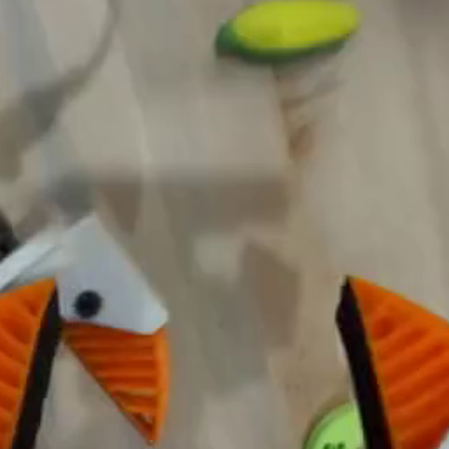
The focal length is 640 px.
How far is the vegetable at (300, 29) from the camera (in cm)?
40.5
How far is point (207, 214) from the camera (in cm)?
43.5
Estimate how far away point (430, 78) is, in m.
0.44
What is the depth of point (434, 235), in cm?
45.5
